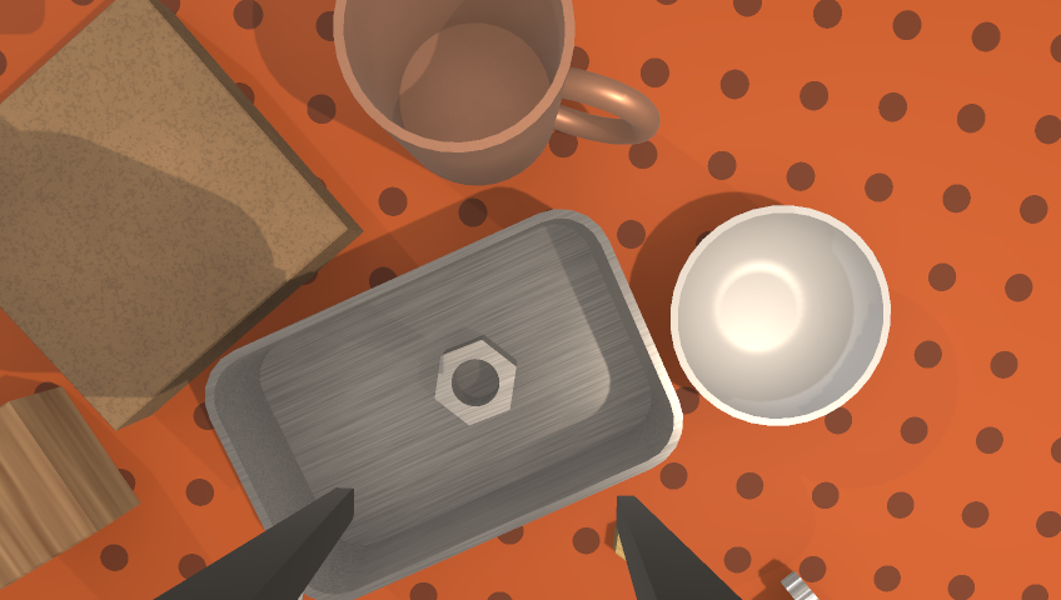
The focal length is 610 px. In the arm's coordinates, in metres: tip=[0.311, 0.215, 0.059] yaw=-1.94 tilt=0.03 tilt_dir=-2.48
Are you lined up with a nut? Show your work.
Nut: pixel (466, 401)
Going straight down, the gripper lands at: (499, 407)
Offset right in the picture ≈ -0.014 m
Offset up in the picture ≈ 0.001 m
Picture right, in the arm's axes = (cos(yaw), sin(yaw)) = (cos(-1.94), sin(-1.94)) = (-0.361, -0.933)
Picture up, in the arm's axes = (-sin(yaw), cos(yaw)) = (0.933, -0.361)
Move = offset right × picture right + offset up × picture up = -0.014 × (-0.361, -0.933) + 0.001 × (0.933, -0.361) = (0.006, 0.013) m
Goal = tip + move = (0.311, 0.215) + (0.006, 0.013) = (0.317, 0.228) m
Distance to move = √(0.006² + 0.013²) = 0.014 m
Lined up (within 0.02 m)? 0.014 < 0.02, so yes
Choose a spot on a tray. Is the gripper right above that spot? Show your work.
Tray: pixel (414, 448)
Going straight down, the gripper lands at: (499, 407)
Offset right in the picture ≈ -0.038 m
Offset up in the picture ≈ -0.023 m
Picture right, in the arm's axes = (cos(yaw), sin(yaw)) = (cos(-1.94), sin(-1.94)) = (-0.361, -0.933)
Picture up, in the arm's axes = (-sin(yaw), cos(yaw)) = (0.933, -0.361)
Move = offset right × picture right + offset up × picture up = -0.038 × (-0.361, -0.933) + (-0.023) × (0.933, -0.361) = (-0.008, 0.044) m
Goal = tip + move = (0.311, 0.215) + (-0.008, 0.044) = (0.303, 0.259) m
Distance to move = √((-0.008)² + 0.044²) = 0.045 m
Lined up (within 0.02 m)? 0.045 ≥ 0.02, so no
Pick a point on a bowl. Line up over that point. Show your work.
Bowl: pixel (780, 315)
Going straight down, the gripper lands at: (499, 407)
Offset right in the picture ≈ 0.125 m
Offset up in the picture ≈ 0.040 m
Picture right, in the arm's axes = (cos(yaw), sin(yaw)) = (cos(-1.94), sin(-1.94)) = (-0.361, -0.933)
Picture up, in the arm's axes = (-sin(yaw), cos(yaw)) = (0.933, -0.361)
Move = offset right × picture right + offset up × picture up = 0.125 × (-0.361, -0.933) + 0.040 × (0.933, -0.361) = (-0.008, -0.131) m
Goal = tip + move = (0.311, 0.215) + (-0.008, -0.131) = (0.303, 0.084) m
Distance to move = √((-0.008)² + (-0.131)²) = 0.131 m
Already lined up (within 0.02 m)? 0.131 ≥ 0.02, so no
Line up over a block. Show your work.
Block: pixel (51, 483)
Going straight down, the gripper lands at: (499, 407)
Offset right in the picture ≈ -0.180 m
Offset up in the picture ≈ -0.032 m
Picture right, in the arm's axes = (cos(yaw), sin(yaw)) = (cos(-1.94), sin(-1.94)) = (-0.361, -0.933)
Picture up, in the arm's axes = (-sin(yaw), cos(yaw)) = (0.933, -0.361)
Move = offset right × picture right + offset up × picture up = -0.180 × (-0.361, -0.933) + (-0.032) × (0.933, -0.361) = (0.035, 0.179) m
Goal = tip + move = (0.311, 0.215) + (0.035, 0.179) = (0.346, 0.394) m
Distance to move = √(0.035² + 0.179²) = 0.182 m
Already lined up (within 0.02 m)? 0.182 ≥ 0.02, so no
